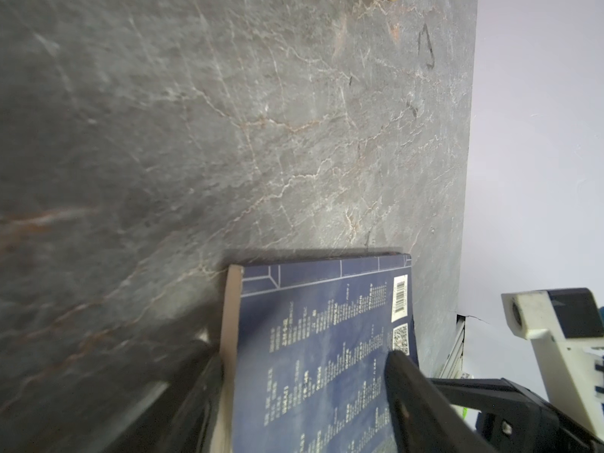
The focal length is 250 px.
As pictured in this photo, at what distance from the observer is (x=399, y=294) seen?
0.224m

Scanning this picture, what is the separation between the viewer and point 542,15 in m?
0.378

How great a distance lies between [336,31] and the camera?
0.136 metres

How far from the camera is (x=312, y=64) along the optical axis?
0.124 metres

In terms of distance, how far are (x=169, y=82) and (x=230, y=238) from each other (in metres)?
0.053

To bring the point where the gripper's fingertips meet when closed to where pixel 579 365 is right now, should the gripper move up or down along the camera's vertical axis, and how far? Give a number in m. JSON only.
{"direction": "down", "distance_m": 0.035}

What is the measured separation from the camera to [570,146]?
0.396 metres

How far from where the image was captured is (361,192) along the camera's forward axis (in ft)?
0.554

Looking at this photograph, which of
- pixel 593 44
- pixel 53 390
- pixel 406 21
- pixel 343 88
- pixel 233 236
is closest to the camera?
pixel 53 390

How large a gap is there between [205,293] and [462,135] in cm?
43.3

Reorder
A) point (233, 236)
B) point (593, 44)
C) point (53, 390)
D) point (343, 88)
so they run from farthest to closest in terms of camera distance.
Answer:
1. point (593, 44)
2. point (343, 88)
3. point (233, 236)
4. point (53, 390)

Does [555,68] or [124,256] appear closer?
[124,256]

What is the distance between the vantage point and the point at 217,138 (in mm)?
91

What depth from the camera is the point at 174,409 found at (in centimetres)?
6.6

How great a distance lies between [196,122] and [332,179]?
0.080 m

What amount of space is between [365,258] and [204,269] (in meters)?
0.109

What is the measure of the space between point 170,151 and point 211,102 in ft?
0.074

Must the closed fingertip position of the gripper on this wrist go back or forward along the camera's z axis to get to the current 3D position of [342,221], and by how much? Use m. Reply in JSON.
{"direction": "forward", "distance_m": 0.061}

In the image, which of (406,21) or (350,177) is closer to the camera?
(350,177)

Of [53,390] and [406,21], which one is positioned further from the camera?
[406,21]

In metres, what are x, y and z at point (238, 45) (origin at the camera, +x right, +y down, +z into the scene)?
(-0.024, -0.064, 0.094)

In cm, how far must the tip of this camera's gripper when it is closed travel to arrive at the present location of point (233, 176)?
7.2

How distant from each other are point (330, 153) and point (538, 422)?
0.206 meters

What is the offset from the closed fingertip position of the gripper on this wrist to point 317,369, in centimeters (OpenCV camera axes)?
(1.1, 2.1, 4.1)

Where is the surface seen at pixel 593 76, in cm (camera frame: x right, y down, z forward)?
(41.7, -20.1, 36.7)

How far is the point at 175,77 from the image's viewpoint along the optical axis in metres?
0.079

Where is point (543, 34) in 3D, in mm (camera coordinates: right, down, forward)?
(361, -270, 383)
